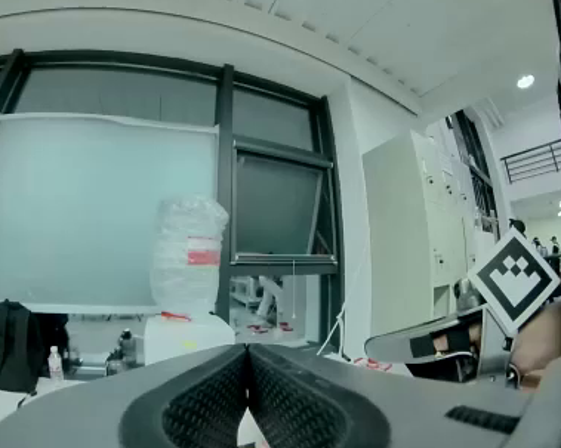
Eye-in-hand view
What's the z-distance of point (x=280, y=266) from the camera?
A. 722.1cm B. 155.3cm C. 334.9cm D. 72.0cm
B.

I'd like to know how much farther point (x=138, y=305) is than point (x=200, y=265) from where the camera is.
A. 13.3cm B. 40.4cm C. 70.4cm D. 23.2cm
B.

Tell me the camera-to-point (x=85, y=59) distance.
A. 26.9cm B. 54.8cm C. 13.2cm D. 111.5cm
D.

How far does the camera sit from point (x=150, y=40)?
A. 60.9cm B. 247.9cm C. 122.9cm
C.

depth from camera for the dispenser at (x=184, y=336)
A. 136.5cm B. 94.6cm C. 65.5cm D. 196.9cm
C.

